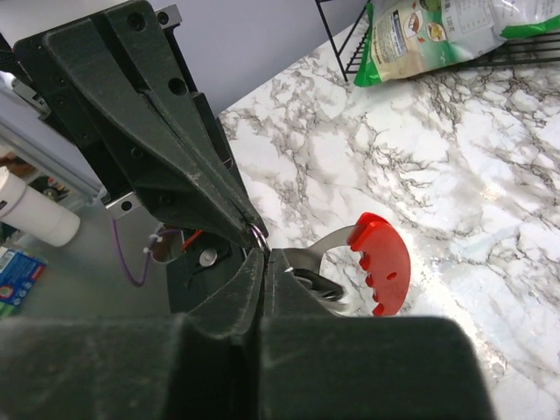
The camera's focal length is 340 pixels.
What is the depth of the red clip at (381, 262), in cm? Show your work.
Actual size ≈ 2.7 cm
Edges: (364, 269), (408, 253)
Size in the image = sqrt((408 - 364)^2 + (269 - 253)^2) = 47 px
Distance from the camera = focal length * actual size / size in the image = 340 * 2.7 / 47 = 19.5 cm
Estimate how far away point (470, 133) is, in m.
0.420
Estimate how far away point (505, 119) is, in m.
0.408
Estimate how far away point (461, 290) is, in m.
0.330
